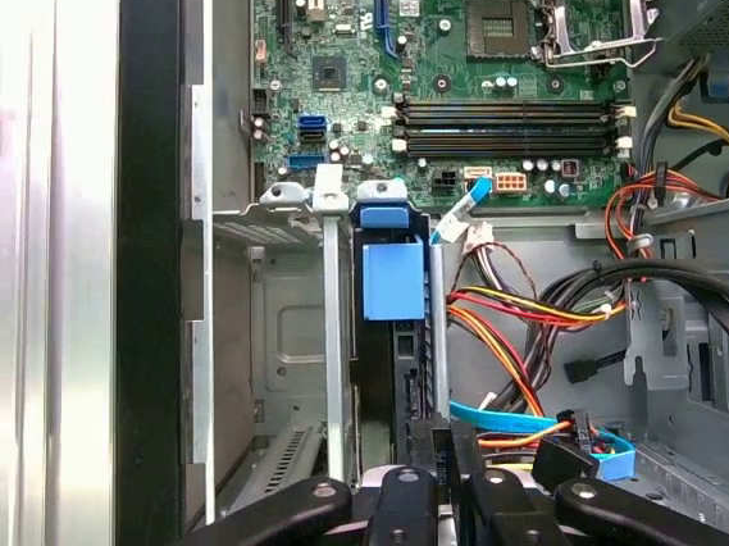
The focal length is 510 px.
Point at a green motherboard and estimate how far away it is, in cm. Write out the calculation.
Position in the image: (451, 39)
Edge pixels: (253, 70), (627, 70)
Size in pixels = 627 − 253 = 374 px
Real size ≈ 24.1 cm
Depth = focal length × real size ÷ size in pixels = 510 × 24.1 ÷ 374 = 32.9 cm
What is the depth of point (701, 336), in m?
0.327
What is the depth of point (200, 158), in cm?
16.3
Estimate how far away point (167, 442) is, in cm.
15.0
